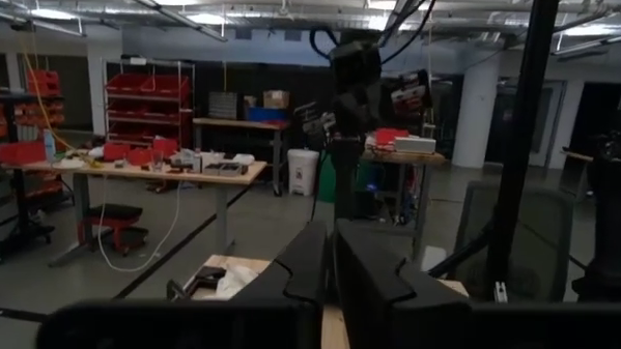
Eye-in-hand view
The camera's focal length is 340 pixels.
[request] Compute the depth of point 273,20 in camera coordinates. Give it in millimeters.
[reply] 5762 mm
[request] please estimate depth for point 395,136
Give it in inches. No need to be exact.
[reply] 119 in
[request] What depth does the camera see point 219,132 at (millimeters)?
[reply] 5998 mm
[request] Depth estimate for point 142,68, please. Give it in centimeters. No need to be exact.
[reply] 606 cm
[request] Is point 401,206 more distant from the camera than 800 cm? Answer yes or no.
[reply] No
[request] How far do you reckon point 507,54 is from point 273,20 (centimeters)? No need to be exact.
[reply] 417 cm
